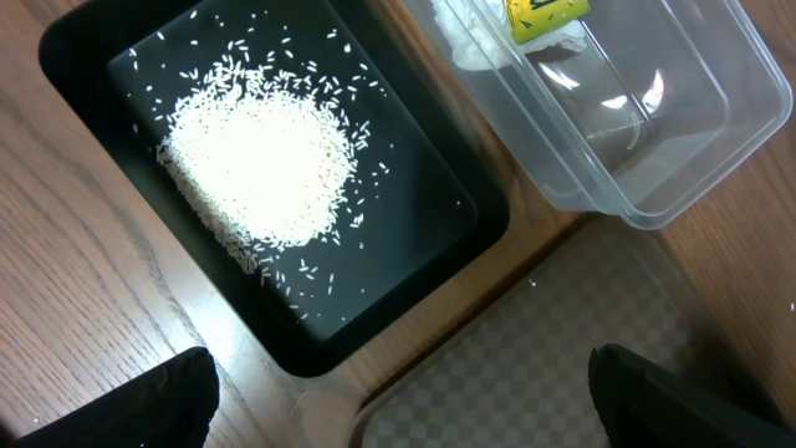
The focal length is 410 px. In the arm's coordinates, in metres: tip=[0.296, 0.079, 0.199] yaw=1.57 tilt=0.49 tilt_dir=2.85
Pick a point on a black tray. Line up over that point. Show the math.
Black tray: pixel (438, 213)
Going straight down, the gripper lands at: (357, 273)
Gap right in the picture ≈ 0.060 m
Gap up in the picture ≈ 0.046 m
Picture right, in the arm's axes = (cos(yaw), sin(yaw)) = (cos(1.57), sin(1.57)) = (0.001, 1.000)
Picture up, in the arm's axes = (-sin(yaw), cos(yaw)) = (-1.000, 0.001)
Move = gap right × picture right + gap up × picture up = 0.060 × (0.001, 1.000) + 0.046 × (-1.000, 0.001) = (-0.046, 0.060) m
Goal = tip + move = (0.296, 0.079) + (-0.046, 0.060) = (0.250, 0.139) m
Distance to move = √((-0.046)² + 0.060²) = 0.076 m
Already lined up (within 0.02 m)? 0.076 ≥ 0.02, so no
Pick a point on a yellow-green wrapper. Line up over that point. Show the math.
Yellow-green wrapper: pixel (526, 19)
Going straight down, the gripper lands at: (357, 273)
Gap right in the picture ≈ 0.110 m
Gap up in the picture ≈ 0.177 m
Picture right, in the arm's axes = (cos(yaw), sin(yaw)) = (cos(1.57), sin(1.57)) = (0.001, 1.000)
Picture up, in the arm's axes = (-sin(yaw), cos(yaw)) = (-1.000, 0.001)
Move = gap right × picture right + gap up × picture up = 0.110 × (0.001, 1.000) + 0.177 × (-1.000, 0.001) = (-0.177, 0.110) m
Goal = tip + move = (0.296, 0.079) + (-0.177, 0.110) = (0.119, 0.189) m
Distance to move = √((-0.177)² + 0.110²) = 0.208 m
Already lined up (within 0.02 m)? 0.208 ≥ 0.02, so no
